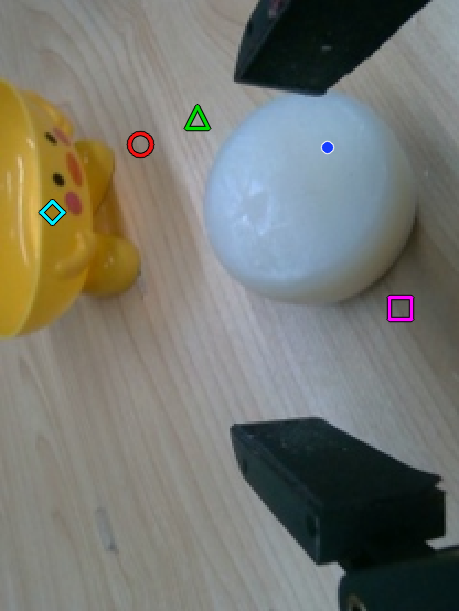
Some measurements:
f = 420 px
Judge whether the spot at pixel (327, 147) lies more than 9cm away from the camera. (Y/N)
Y
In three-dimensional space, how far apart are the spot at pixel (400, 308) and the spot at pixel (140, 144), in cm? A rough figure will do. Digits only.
15
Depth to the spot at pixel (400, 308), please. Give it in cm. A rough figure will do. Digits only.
14
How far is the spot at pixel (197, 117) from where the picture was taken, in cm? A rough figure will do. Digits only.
19
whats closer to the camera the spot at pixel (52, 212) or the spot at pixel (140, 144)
spot at pixel (52, 212)
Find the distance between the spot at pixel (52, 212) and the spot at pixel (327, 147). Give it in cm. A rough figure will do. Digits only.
11
